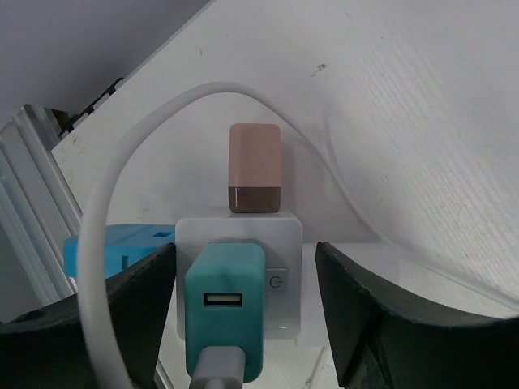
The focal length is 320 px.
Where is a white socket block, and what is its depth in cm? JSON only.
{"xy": [280, 243], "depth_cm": 13.4}
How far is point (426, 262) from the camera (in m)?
0.190
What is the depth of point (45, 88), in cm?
26.4
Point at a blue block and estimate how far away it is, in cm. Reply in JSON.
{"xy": [114, 250], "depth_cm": 14.8}
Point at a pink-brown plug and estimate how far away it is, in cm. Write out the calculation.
Pixel: (255, 166)
Opposite edges: (229, 168), (281, 168)
Apparent span = 281 - 229 = 52 px
True span ≈ 2.6 cm
Depth = focal length * true span / apparent span = 320 * 2.6 / 52 = 16.0 cm
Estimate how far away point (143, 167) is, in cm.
25.1
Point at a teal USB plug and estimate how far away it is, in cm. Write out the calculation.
Pixel: (225, 304)
Opposite edges: (185, 311), (264, 312)
Apparent span = sqrt((264 - 185)^2 + (312 - 311)^2) = 79 px
True span ≈ 2.6 cm
Depth = focal length * true span / apparent span = 320 * 2.6 / 79 = 10.5 cm
